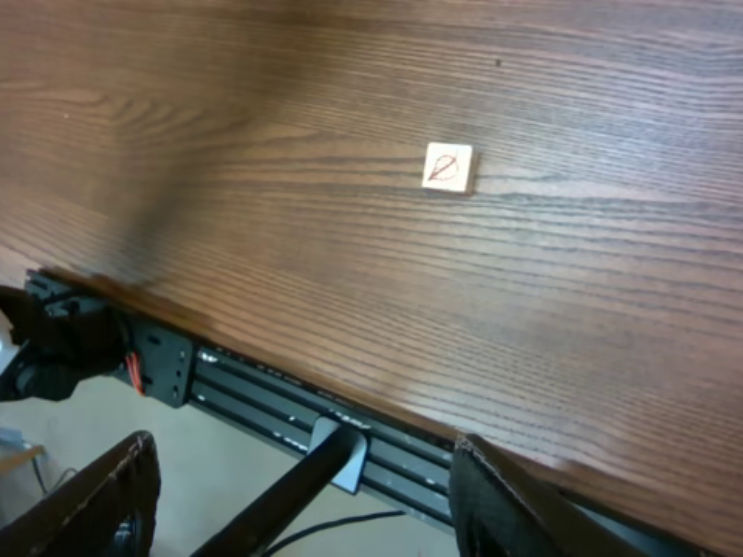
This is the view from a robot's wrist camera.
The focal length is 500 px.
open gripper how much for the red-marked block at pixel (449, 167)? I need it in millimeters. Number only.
31
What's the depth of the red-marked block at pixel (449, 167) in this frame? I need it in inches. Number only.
13.3
